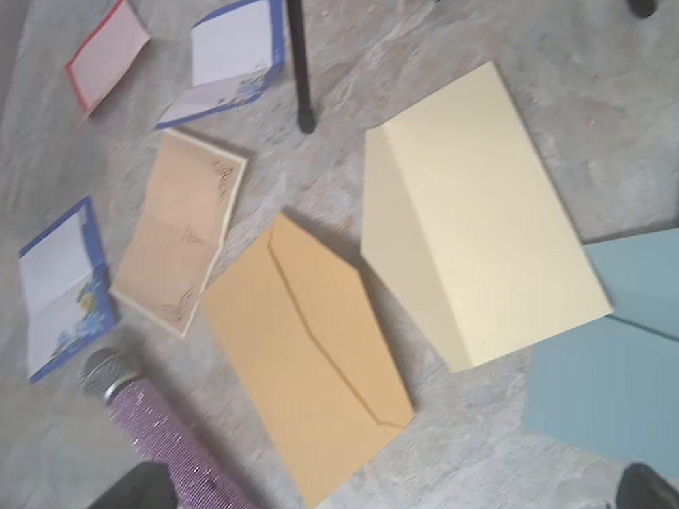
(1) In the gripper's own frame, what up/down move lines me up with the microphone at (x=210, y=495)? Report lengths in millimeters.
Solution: 283 mm down
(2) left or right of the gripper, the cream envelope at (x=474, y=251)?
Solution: right
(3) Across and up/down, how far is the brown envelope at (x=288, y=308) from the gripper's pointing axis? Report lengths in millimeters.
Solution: 98 mm to the left; 178 mm down
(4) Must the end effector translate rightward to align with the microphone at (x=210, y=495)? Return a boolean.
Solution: false
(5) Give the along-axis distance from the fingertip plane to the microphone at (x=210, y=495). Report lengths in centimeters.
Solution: 19 cm
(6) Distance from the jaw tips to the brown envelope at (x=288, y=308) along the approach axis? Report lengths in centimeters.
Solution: 29 cm
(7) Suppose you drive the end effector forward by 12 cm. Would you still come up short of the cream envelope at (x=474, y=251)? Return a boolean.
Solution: true
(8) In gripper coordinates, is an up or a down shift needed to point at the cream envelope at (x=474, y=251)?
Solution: down
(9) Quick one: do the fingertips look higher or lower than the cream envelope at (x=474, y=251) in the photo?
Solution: lower
